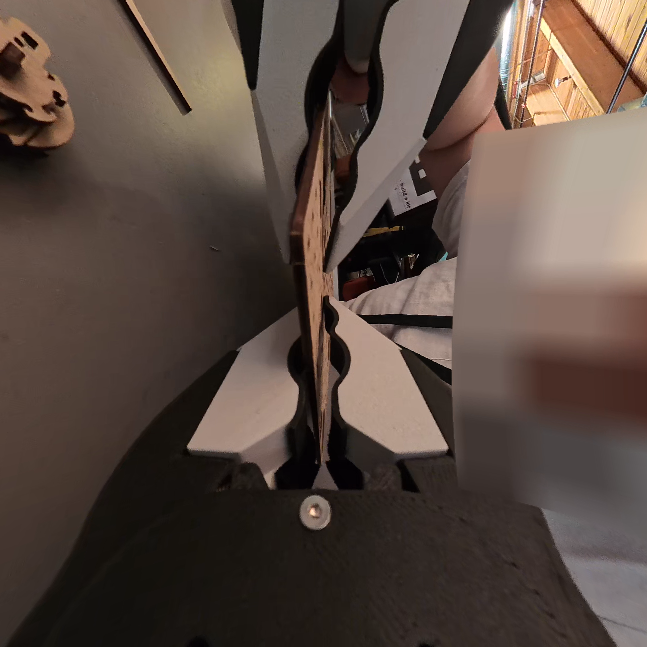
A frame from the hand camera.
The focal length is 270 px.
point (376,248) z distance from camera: 190.0 centimetres
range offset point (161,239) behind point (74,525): 4.3 centimetres
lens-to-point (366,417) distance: 7.2 centimetres
